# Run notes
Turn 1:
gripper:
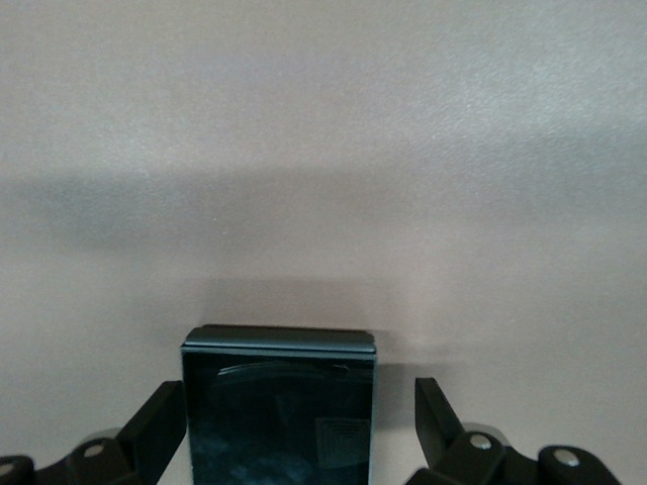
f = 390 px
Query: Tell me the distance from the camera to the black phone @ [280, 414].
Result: Around 14.6 cm.
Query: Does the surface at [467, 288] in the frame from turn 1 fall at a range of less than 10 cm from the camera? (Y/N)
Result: N
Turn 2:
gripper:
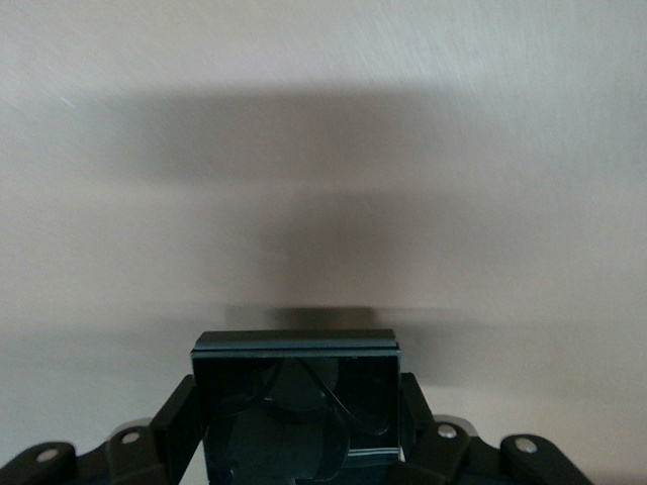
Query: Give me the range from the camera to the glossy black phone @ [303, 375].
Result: I'd say 13.4 cm.
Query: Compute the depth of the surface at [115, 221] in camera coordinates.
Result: The surface at [115, 221] sits about 15.8 cm away.
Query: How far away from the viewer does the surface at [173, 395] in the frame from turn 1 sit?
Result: Somewhere near 13.9 cm.
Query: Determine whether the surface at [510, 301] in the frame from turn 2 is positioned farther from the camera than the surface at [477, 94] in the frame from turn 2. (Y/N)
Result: Y
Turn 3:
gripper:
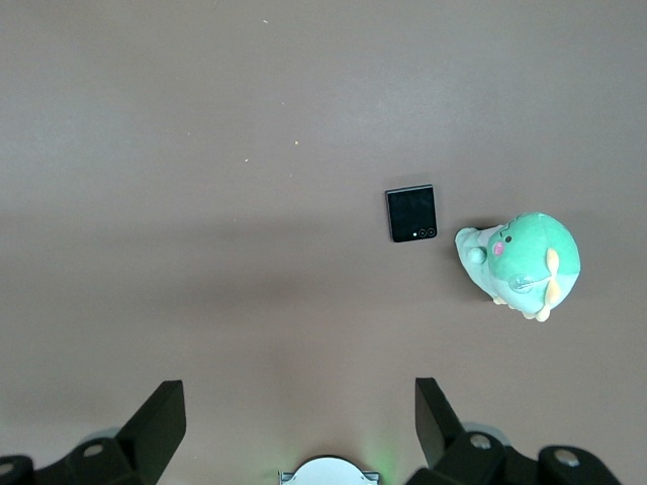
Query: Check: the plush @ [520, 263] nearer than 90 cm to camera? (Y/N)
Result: Y
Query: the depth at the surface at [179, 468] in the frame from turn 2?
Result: 12.5 cm or so.
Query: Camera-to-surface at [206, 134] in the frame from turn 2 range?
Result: It's about 14.3 cm away.
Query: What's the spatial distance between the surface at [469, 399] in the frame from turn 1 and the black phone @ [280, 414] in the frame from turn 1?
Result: Best guess: 7.5 cm.
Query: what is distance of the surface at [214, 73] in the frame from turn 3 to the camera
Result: It's 58.8 cm away.
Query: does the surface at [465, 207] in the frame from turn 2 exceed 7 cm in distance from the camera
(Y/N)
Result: Y
